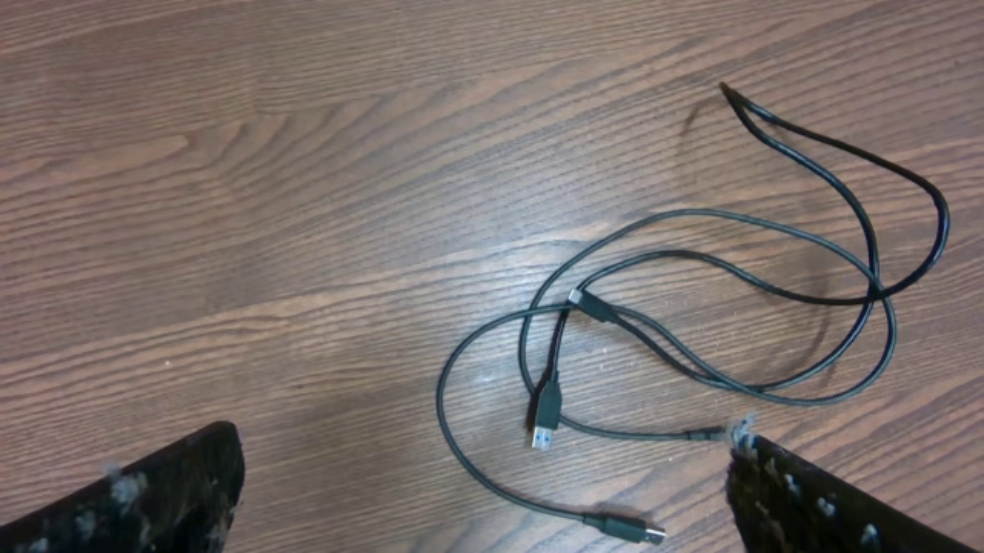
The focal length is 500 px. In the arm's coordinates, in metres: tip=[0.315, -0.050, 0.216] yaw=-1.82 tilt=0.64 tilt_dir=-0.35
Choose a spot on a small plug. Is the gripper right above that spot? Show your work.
Small plug: pixel (548, 400)
Spot straight below the gripper: (464, 394)
Error right in the image ≈ 0.051 m
Error up in the image ≈ -0.002 m
Image right, in the arm's axes = (cos(yaw), sin(yaw)) = (cos(-1.82), sin(-1.82)) = (-0.247, -0.969)
Image up, in the arm's axes = (-sin(yaw), cos(yaw)) = (0.969, -0.247)
Move = error right × image right + error up × image up = 0.051 × (-0.247, -0.969) + (-0.002) × (0.969, -0.247) = (-0.015, -0.049) m
Target = tip + move = (0.315, -0.050) + (-0.015, -0.049) = (0.300, -0.099) m
Length of the move = √((-0.015)² + (-0.049)²) = 0.051 m
Lined up (within 0.02 m)? 0.051 ≥ 0.02, so no
